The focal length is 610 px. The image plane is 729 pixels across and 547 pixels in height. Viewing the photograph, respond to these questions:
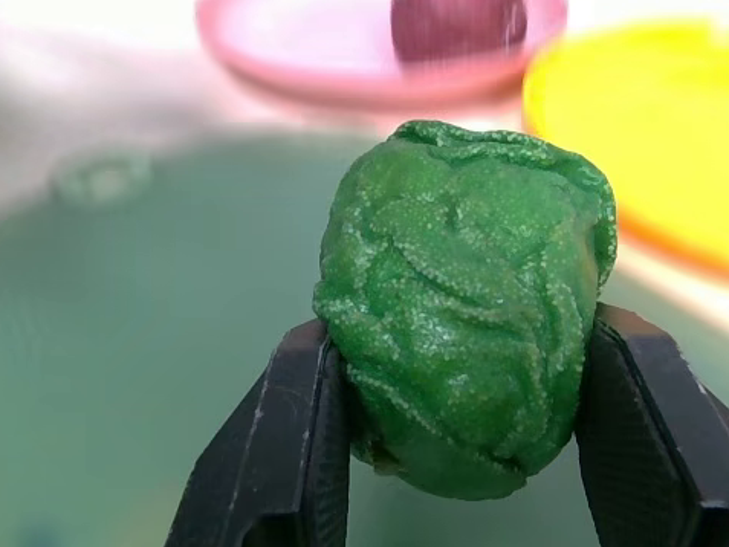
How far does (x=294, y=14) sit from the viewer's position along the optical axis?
0.364m

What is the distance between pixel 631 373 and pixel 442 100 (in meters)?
0.224

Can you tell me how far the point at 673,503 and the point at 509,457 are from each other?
21 mm

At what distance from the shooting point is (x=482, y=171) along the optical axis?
0.084 m

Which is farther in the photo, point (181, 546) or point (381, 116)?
point (381, 116)

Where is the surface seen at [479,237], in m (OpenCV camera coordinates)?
(0.015, -0.005, 0.077)

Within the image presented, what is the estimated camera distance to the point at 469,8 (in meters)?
0.267

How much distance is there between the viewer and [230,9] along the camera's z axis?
13.71 inches

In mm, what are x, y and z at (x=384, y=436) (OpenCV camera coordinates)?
(3, 21, 78)

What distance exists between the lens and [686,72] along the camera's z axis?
297mm

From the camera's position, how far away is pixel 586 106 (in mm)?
274

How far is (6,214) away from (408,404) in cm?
20.0

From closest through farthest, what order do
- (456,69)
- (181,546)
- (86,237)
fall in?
(181,546), (86,237), (456,69)

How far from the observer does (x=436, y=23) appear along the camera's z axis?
0.267 metres

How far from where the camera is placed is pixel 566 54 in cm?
28.9

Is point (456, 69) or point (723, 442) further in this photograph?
point (456, 69)

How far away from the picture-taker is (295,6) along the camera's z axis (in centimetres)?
37.0

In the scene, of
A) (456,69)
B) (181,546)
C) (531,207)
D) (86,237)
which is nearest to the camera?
(181,546)

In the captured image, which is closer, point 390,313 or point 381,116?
point 390,313

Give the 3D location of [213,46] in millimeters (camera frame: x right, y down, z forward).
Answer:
(-73, -111, 302)

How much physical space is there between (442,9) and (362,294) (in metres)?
0.225
